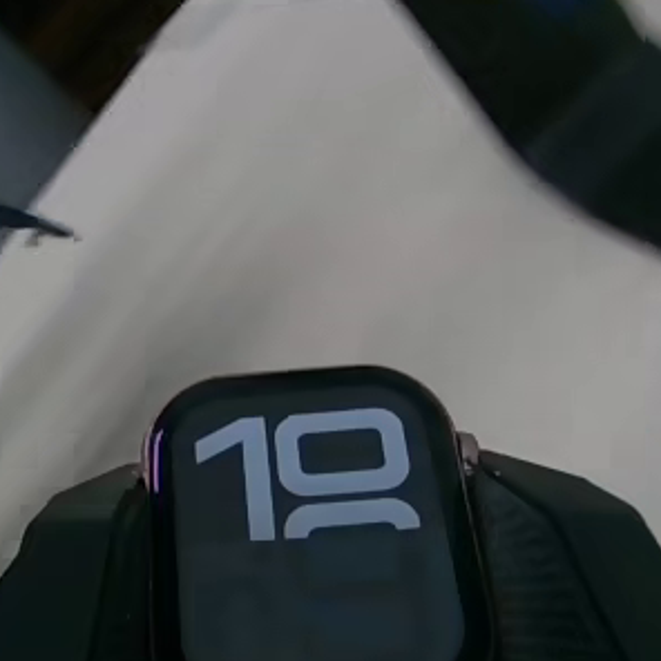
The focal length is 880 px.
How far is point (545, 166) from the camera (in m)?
0.27
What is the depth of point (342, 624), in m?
0.08
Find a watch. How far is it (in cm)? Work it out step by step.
Location: (318, 554)
Opposite edges: (153, 566), (476, 545)
Size in the image = √((476 − 153)² + (566 − 545)²) = 324 px
True size ≈ 3.3 cm
Distance from the camera = focal length × true size ÷ size in the image = 880 × 3.3 ÷ 324 = 9.0 cm
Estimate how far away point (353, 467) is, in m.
0.09
